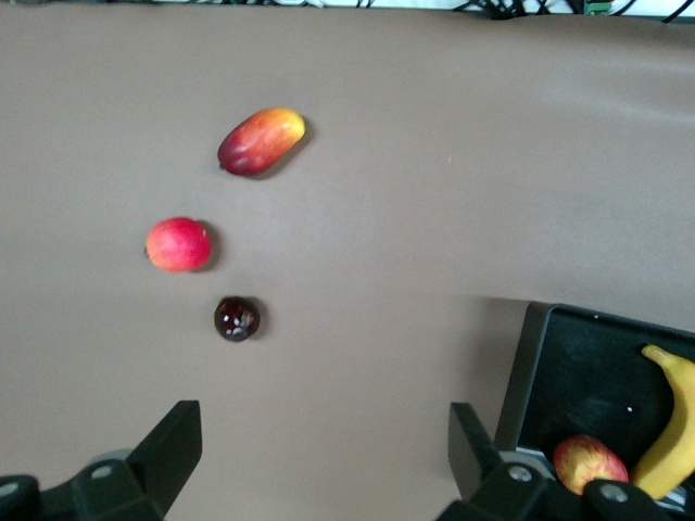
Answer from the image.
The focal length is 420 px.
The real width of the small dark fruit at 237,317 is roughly 58 millimetres.
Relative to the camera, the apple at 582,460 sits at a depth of 480 millimetres.
